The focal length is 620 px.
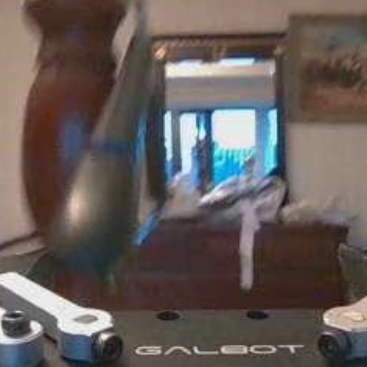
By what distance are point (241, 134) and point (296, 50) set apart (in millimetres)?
569

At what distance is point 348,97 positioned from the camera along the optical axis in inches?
134.98

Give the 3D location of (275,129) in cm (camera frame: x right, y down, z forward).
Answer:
(51.4, -30.2, 342.1)

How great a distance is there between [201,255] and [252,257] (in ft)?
0.801

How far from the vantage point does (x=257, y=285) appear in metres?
2.994

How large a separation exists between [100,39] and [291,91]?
314.1 centimetres

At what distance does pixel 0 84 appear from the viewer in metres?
3.502

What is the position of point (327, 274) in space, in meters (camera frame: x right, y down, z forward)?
(0.676, 0.423, 2.967)

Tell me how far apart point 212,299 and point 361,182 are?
1.111m

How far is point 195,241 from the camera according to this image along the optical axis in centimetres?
300.3

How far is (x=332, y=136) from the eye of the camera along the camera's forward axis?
3.443 m

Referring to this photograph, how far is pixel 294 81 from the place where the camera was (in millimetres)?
3436

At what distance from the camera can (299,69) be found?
3432 mm

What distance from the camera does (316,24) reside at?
134.61 inches

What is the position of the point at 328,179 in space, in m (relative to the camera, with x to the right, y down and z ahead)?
(0.808, -0.026, 3.453)

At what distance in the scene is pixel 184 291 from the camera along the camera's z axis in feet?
9.886
